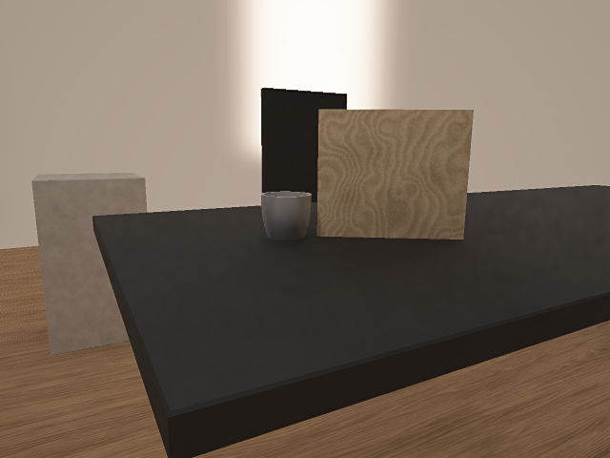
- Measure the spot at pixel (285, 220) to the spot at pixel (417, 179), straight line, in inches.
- 7.7 in.
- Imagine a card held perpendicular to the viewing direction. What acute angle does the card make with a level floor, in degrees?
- 79°.
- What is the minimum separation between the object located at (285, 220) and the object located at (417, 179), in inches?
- 0.4 in.
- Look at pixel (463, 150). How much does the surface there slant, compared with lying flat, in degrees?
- 90°.
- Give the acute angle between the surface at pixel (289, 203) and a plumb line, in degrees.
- 1°.
